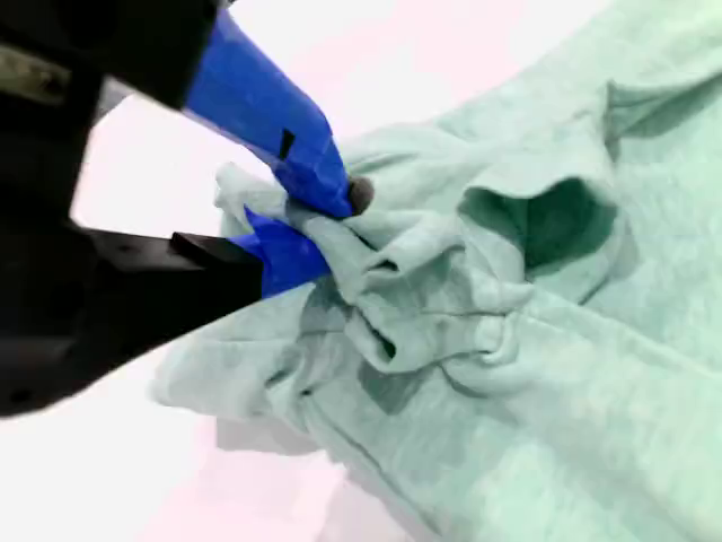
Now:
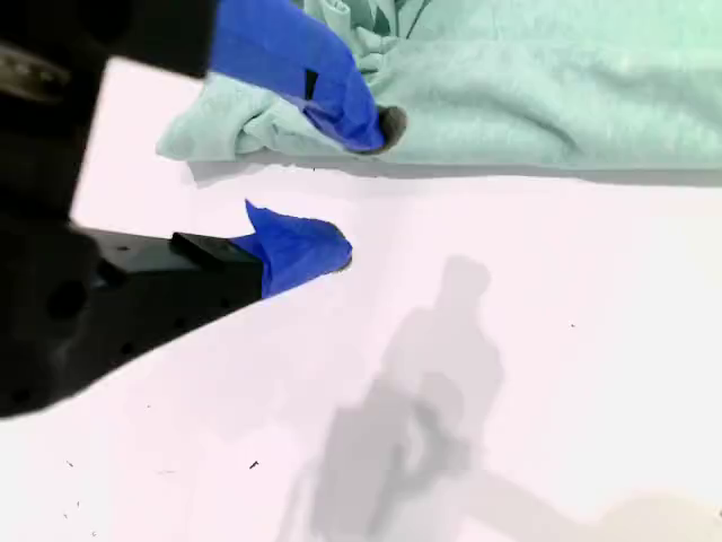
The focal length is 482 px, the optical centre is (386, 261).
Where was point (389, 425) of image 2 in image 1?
out of view
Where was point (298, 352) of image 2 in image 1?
out of view
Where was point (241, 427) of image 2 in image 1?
out of view
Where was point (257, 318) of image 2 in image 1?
out of view
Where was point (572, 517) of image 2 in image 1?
out of view
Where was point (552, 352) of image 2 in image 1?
out of view
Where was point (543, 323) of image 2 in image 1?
out of view
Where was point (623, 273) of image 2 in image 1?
out of view
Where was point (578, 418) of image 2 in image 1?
out of view
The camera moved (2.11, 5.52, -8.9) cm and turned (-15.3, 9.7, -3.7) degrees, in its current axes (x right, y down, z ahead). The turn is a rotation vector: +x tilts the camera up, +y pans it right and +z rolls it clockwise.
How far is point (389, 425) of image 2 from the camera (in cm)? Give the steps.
Same point in image 1: out of view, so can't triangulate
Estimated depth ≈ 16.2 cm
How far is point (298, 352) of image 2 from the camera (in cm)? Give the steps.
Same point in image 1: out of view, so can't triangulate
Estimated depth ≈ 19.4 cm
